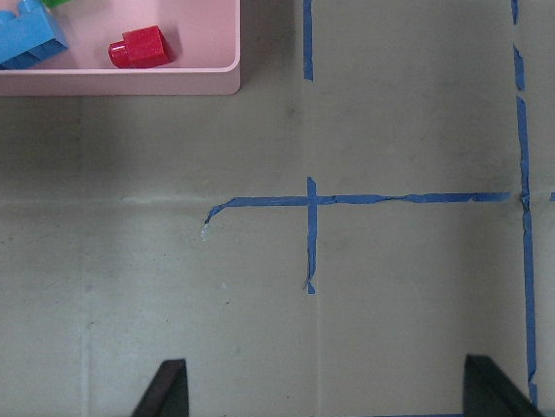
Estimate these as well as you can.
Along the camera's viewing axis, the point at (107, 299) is 499 millimetres out.
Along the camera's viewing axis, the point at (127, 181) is 503 millimetres out.
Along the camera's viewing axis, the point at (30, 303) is 500 millimetres out.
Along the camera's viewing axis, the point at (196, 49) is 504 millimetres out.
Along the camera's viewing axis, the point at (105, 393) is 496 millimetres out.
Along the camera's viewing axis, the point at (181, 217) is 501 millimetres out.
